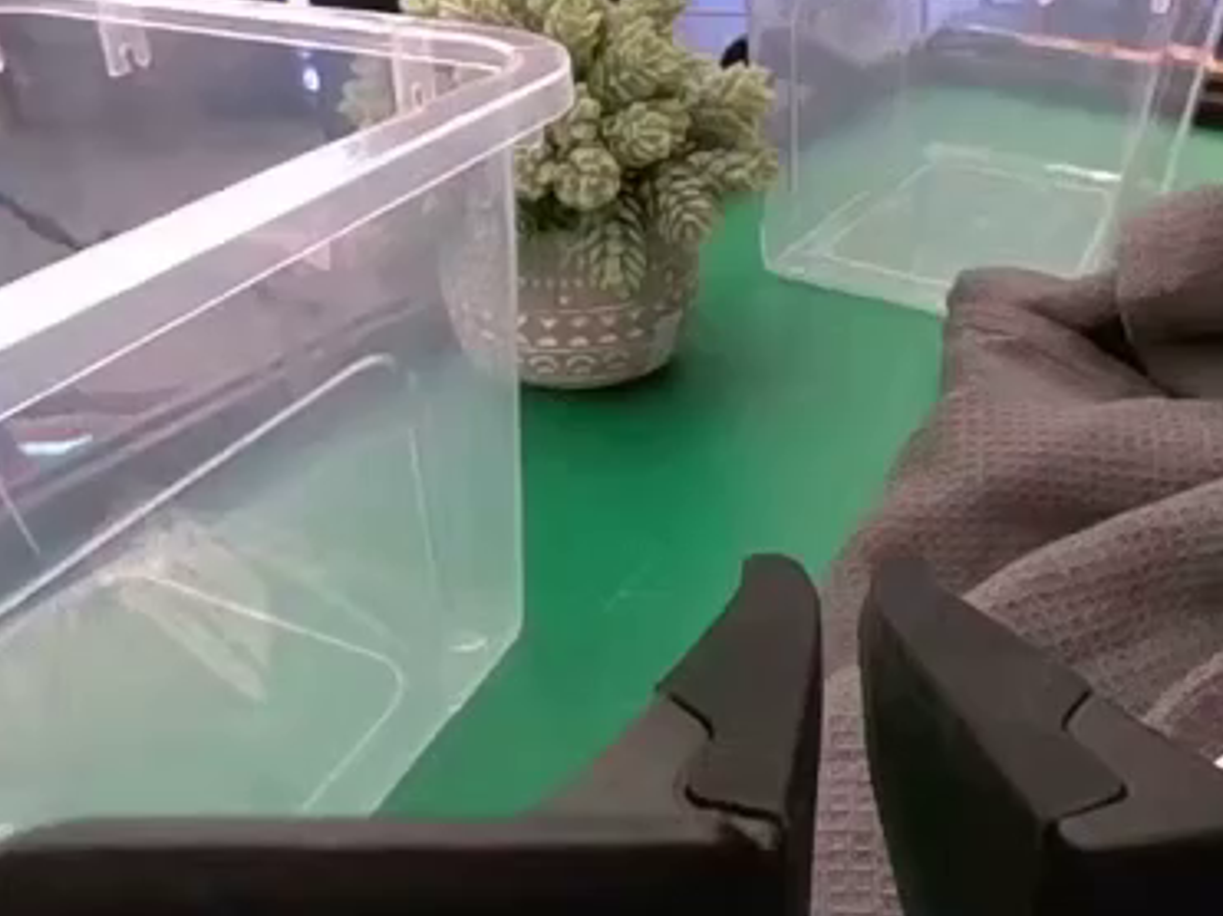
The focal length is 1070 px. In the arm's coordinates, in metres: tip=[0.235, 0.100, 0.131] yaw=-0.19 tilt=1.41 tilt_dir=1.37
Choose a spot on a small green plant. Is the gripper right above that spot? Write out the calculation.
Small green plant: pixel (654, 146)
Going straight down, the gripper lands: below the image
Error right in the image ≈ -0.035 m
Error up in the image ≈ 0.233 m
Image right, in the arm's axes = (cos(yaw), sin(yaw)) = (cos(-0.19), sin(-0.19)) = (0.982, -0.189)
Image up, in the arm's axes = (-sin(yaw), cos(yaw)) = (0.189, 0.982)
Move = error right × image right + error up × image up = -0.035 × (0.982, -0.189) + 0.233 × (0.189, 0.982) = (0.010, 0.235) m
Goal = tip + move = (0.235, 0.100) + (0.010, 0.235) = (0.245, 0.335) m
Distance to move = √(0.010² + 0.235²) = 0.235 m
Lined up (within 0.02 m)? 0.235 ≥ 0.02, so no
